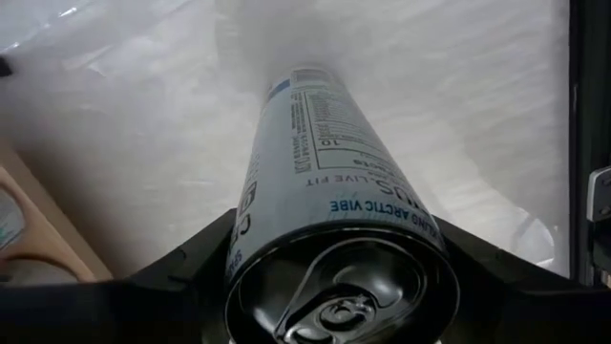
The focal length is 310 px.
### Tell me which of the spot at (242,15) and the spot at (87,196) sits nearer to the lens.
The spot at (242,15).

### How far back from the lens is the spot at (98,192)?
Approx. 0.234 m.

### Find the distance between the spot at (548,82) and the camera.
Approx. 0.202 m.

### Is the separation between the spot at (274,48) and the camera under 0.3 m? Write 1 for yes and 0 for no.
1

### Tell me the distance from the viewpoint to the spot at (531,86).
Approx. 0.203 m.

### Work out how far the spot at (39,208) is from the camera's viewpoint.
Approx. 0.178 m.

